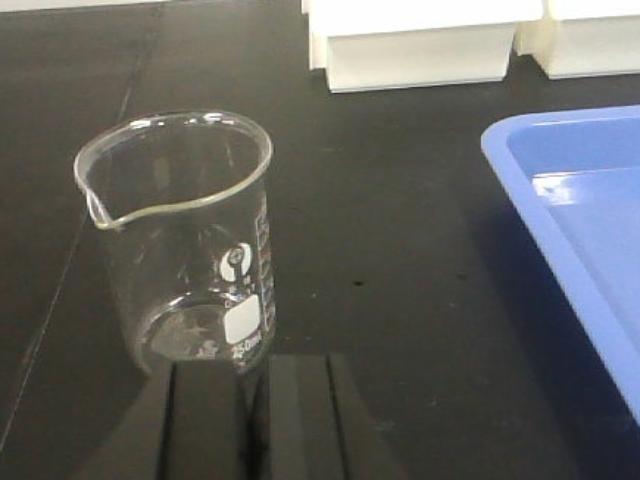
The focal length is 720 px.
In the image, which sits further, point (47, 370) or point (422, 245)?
point (422, 245)

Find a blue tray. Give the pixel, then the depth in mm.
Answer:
[634,271], 365 mm

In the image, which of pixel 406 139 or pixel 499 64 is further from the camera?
pixel 499 64

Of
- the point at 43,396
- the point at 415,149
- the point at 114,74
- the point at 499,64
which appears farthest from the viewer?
the point at 114,74

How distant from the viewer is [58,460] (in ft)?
0.930

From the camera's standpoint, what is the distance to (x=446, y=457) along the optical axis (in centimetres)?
28.3

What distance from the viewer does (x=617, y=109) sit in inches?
17.12

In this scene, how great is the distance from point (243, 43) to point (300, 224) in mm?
297

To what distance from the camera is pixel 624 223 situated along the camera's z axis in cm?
39.8

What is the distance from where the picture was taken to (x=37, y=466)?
11.06 inches

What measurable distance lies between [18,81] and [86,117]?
0.355ft

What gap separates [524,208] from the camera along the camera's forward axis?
1.181ft

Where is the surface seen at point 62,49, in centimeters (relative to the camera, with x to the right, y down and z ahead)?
(-23.9, -17.7, 65.6)

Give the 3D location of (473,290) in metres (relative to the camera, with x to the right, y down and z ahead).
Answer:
(0.073, 0.024, 0.360)

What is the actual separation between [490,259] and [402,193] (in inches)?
2.95

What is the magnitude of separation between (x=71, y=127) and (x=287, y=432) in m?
0.481

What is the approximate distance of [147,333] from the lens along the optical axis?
0.954 ft

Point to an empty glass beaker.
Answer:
[181,259]

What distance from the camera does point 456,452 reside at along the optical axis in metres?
0.285
